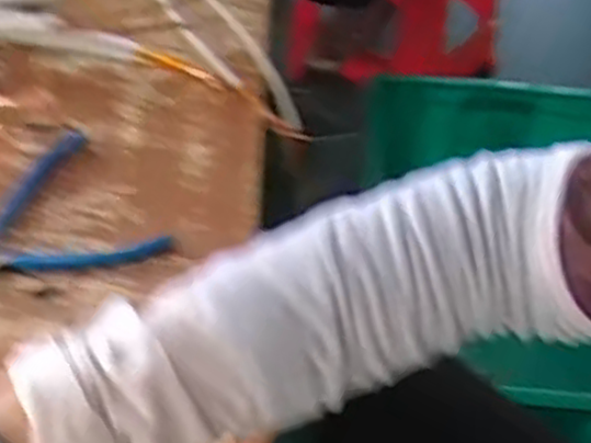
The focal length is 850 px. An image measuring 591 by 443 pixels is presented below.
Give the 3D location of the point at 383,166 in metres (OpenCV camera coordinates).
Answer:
(0.147, -0.093, 1.411)

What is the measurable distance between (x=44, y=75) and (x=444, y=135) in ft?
2.580

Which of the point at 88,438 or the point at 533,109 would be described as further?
the point at 533,109

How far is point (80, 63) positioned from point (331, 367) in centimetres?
45.5

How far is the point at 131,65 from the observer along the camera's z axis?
2.264ft

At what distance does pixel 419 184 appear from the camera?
0.359 metres

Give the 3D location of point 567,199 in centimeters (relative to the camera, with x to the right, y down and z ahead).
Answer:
(10.5, -0.9, 32.3)

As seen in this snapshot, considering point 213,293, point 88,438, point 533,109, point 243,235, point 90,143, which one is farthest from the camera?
point 533,109

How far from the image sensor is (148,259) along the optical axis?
56.8 centimetres

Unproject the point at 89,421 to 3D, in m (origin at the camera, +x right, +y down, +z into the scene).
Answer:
(-0.069, 0.067, 0.289)

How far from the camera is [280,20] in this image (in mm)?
1549

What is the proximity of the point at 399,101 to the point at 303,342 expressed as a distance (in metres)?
0.963

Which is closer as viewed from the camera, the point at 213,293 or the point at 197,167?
the point at 213,293

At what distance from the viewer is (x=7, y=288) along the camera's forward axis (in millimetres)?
555

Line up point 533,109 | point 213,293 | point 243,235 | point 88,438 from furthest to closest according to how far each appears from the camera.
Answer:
point 533,109, point 243,235, point 213,293, point 88,438

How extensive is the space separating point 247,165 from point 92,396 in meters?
0.344

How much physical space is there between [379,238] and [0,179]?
0.368 m

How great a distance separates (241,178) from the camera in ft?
2.013

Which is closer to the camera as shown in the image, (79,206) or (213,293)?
(213,293)

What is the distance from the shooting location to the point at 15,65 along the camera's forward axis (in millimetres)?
695

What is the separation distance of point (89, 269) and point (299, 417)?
0.260 metres

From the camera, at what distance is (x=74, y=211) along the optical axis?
1.961 feet

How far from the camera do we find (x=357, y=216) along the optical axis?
34.9cm
